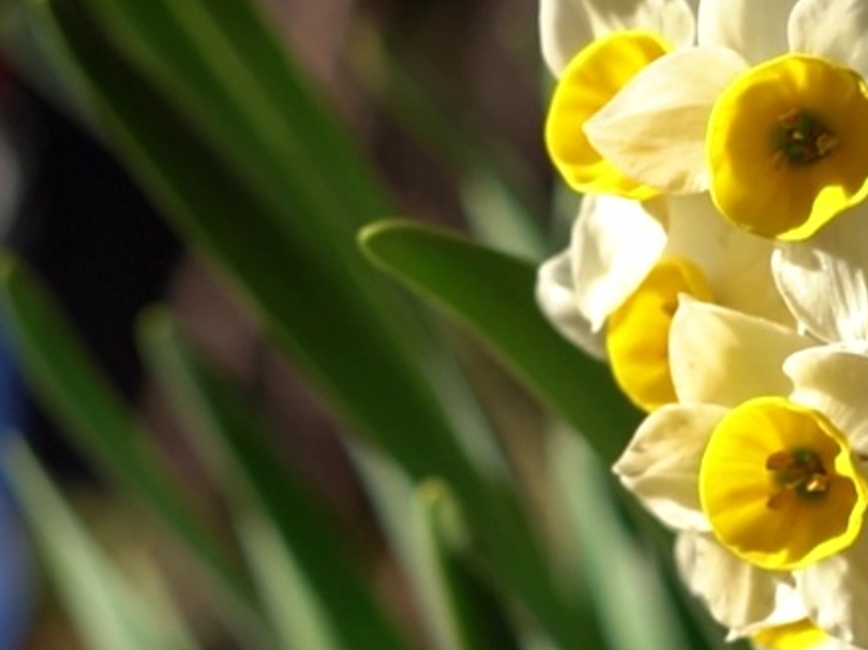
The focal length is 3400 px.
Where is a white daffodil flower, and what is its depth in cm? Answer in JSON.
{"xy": [809, 485], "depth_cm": 36.7}
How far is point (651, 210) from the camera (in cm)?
38.3
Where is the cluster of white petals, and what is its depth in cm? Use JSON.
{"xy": [827, 303], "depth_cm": 36.8}
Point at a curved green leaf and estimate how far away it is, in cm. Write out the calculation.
Position in the image: (509, 323)
Opposite edges: (378, 222), (631, 437)
Apparent size = sqrt((631 - 378)^2 + (437 - 222)^2) = 332 px
True size: about 3.9 cm
Distance = focal length * true size / apparent size = 3400 * 3.9 / 332 = 39.9 cm
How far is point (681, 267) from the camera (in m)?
0.381
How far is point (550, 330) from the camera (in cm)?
40.1
